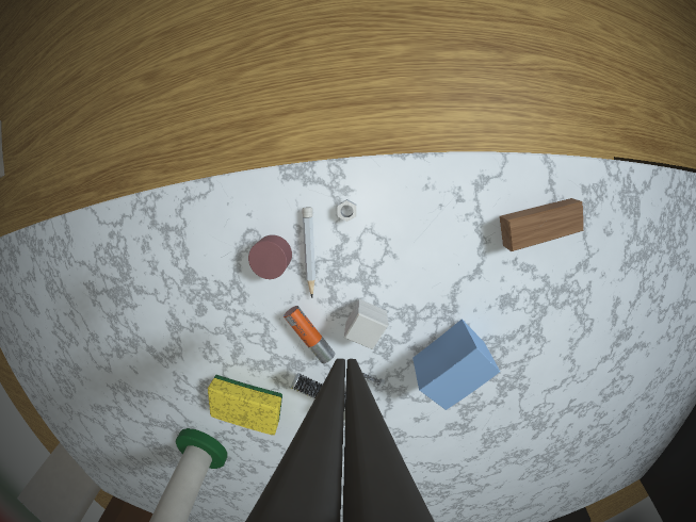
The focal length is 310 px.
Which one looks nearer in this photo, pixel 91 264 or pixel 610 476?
pixel 91 264

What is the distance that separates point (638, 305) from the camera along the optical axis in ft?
0.916

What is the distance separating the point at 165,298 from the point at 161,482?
572 millimetres

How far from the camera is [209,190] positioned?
0.263 meters

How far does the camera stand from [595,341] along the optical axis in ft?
0.983

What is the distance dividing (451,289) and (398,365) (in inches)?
4.11

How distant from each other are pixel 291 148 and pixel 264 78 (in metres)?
0.235

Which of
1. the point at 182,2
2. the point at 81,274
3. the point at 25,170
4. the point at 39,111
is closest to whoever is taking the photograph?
the point at 81,274

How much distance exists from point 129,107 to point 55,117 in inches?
20.18

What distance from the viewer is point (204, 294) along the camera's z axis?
0.302 metres

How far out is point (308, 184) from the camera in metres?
0.258

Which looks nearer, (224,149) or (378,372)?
(378,372)

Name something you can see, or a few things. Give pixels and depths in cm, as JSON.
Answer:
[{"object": "battery", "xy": [309, 335], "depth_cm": 29.0}, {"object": "pencil", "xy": [309, 247], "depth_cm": 26.8}, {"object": "block", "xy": [366, 324], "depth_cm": 26.7}, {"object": "cylinder", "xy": [270, 257], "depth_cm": 25.9}, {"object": "bolt", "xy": [377, 381], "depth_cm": 31.9}, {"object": "nut", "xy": [346, 216], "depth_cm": 26.1}]

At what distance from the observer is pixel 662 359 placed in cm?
31.1

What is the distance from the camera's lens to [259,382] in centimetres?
33.9

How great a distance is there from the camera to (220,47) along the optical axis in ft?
2.362

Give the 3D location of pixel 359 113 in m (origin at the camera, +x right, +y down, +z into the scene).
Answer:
(0.033, -0.412, 0.784)

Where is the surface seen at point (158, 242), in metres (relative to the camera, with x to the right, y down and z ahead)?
(-0.204, -0.020, 0.285)
